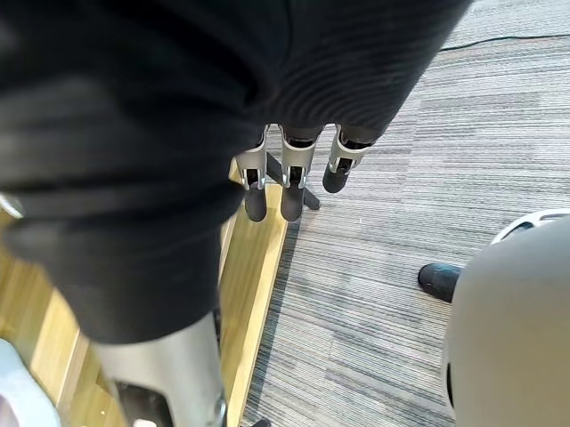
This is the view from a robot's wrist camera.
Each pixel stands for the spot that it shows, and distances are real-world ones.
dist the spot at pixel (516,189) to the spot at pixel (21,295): 78 centimeters.
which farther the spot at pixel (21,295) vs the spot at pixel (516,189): The spot at pixel (516,189).
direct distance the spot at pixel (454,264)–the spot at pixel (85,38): 57 centimeters.
